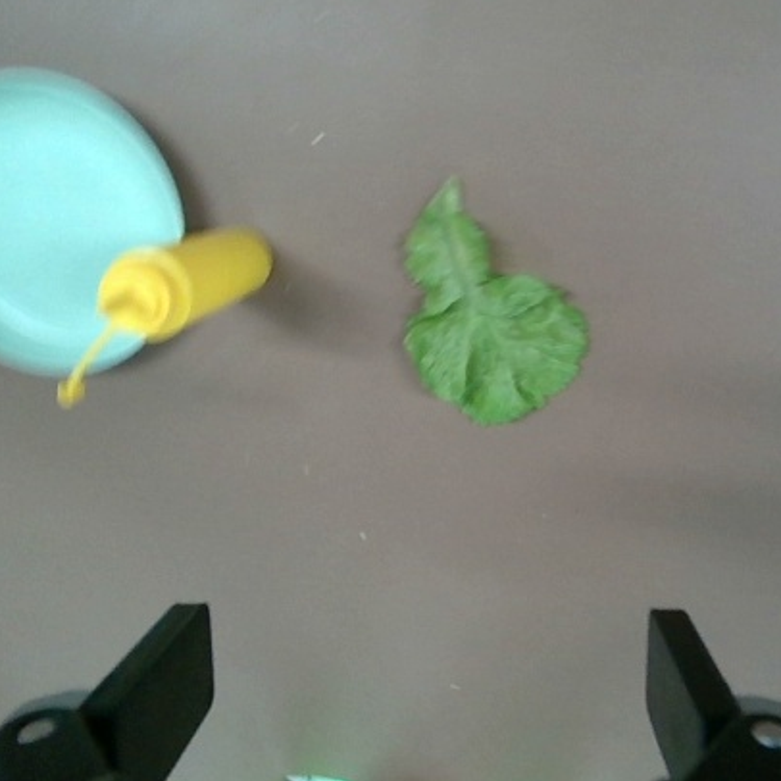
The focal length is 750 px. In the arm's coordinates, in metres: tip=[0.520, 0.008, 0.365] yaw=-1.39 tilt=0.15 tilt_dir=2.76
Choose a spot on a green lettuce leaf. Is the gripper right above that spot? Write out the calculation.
Green lettuce leaf: pixel (495, 343)
Going straight down, the gripper lands at: (505, 318)
Gap right in the picture ≈ -0.007 m
Gap up in the picture ≈ -0.018 m
Picture right, in the arm's axes = (cos(yaw), sin(yaw)) = (cos(-1.39), sin(-1.39)) = (0.180, -0.984)
Picture up, in the arm's axes = (-sin(yaw), cos(yaw)) = (0.984, 0.180)
Move = gap right × picture right + gap up × picture up = -0.007 × (0.180, -0.984) + (-0.018) × (0.984, 0.180) = (-0.019, 0.004) m
Target = tip + move = (0.520, 0.008) + (-0.019, 0.004) = (0.501, 0.012) m
Length of the move = √((-0.019)² + 0.004²) = 0.019 m
Lined up (within 0.02 m)? 0.019 < 0.02, so yes
